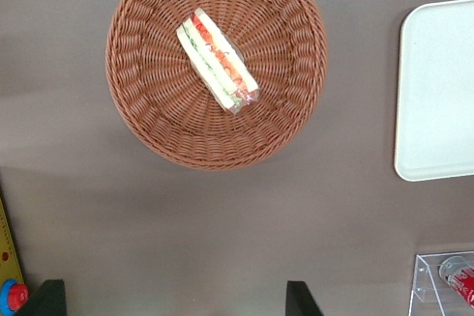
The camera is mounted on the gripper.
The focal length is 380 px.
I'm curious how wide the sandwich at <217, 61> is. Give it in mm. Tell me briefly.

Roughly 53 mm.

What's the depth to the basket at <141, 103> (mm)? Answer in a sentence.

The camera is 541 mm from the basket at <141, 103>.

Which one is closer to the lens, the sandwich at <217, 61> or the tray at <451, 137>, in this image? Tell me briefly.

Should be the sandwich.

